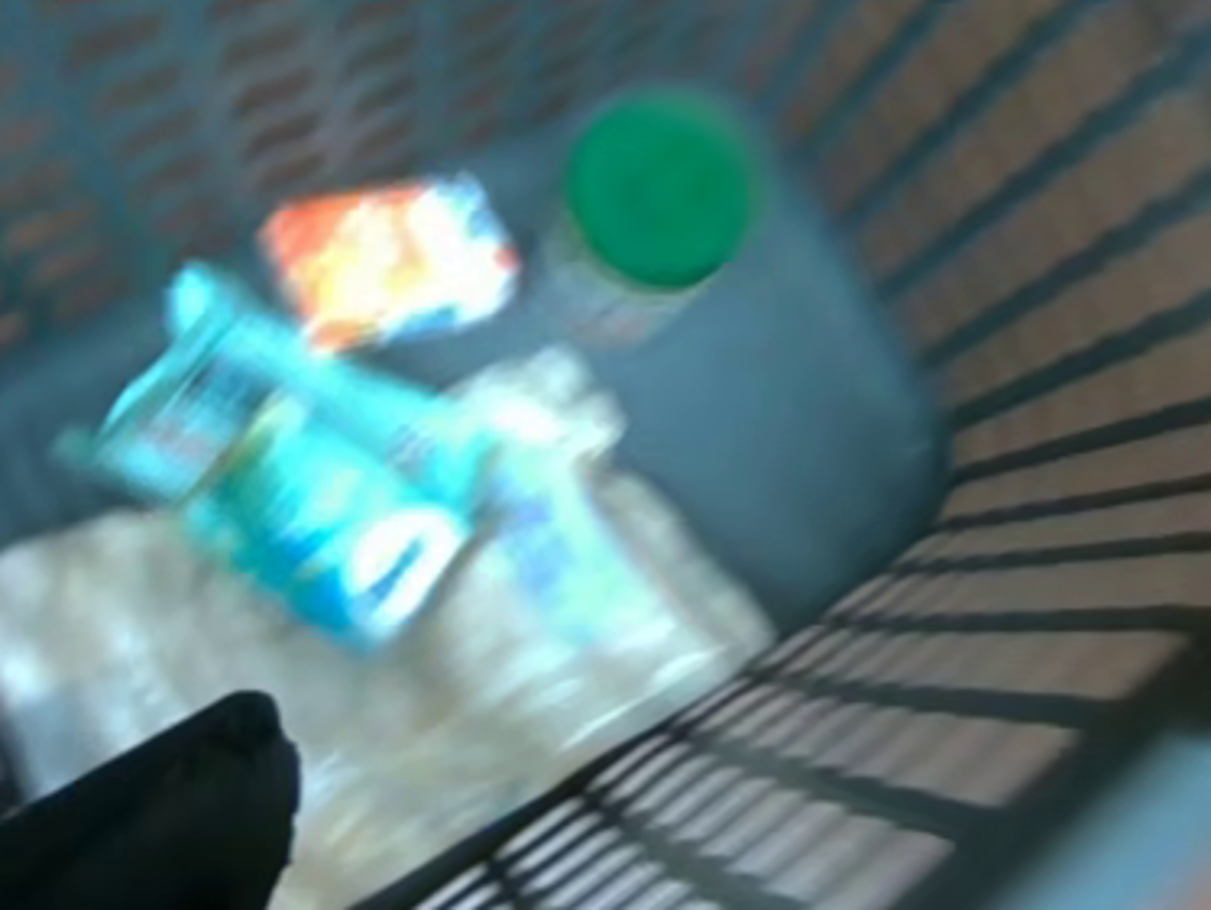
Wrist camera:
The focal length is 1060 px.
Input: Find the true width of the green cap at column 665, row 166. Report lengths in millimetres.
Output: Close to 69 millimetres.
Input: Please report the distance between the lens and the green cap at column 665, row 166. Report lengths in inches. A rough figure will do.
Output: Its depth is about 15 inches.
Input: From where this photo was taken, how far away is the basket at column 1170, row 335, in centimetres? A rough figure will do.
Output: Somewhere near 35 centimetres.
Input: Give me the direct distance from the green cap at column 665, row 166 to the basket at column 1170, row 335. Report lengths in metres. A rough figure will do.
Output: Just about 0.18 metres.
